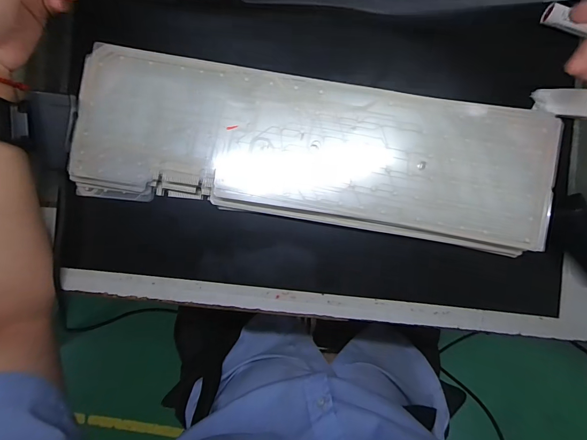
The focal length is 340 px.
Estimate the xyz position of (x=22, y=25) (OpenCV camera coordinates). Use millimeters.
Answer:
(-231, -166, 284)

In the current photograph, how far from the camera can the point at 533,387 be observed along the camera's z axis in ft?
3.734

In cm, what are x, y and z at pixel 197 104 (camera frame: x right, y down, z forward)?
(-8.7, -10.5, 30.2)

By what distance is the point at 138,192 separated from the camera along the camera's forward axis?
1.044 feet

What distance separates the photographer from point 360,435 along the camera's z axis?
0.308 m

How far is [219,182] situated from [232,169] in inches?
0.66

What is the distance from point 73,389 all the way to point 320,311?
0.431 metres

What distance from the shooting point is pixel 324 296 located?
314mm

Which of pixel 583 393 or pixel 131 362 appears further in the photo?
pixel 583 393

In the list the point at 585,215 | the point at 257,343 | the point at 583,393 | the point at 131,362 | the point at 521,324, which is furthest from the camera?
the point at 583,393

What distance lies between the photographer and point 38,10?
292 mm

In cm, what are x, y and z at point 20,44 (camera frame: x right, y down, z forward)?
(-23.6, -15.2, 28.7)

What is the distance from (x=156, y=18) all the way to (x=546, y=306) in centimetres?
46.4

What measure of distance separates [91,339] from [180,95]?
16.69 inches

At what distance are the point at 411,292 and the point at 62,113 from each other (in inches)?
13.87

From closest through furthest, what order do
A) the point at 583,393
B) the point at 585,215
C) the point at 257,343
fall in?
the point at 585,215 → the point at 257,343 → the point at 583,393

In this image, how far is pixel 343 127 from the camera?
0.291 meters

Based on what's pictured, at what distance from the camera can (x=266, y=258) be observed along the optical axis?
31.8 cm

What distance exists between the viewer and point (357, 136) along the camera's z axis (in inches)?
11.37

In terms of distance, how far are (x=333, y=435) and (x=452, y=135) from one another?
29.8 cm

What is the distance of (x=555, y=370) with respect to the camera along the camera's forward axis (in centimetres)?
109.4

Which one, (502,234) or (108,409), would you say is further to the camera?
(108,409)

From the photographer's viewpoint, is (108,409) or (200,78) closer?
(200,78)
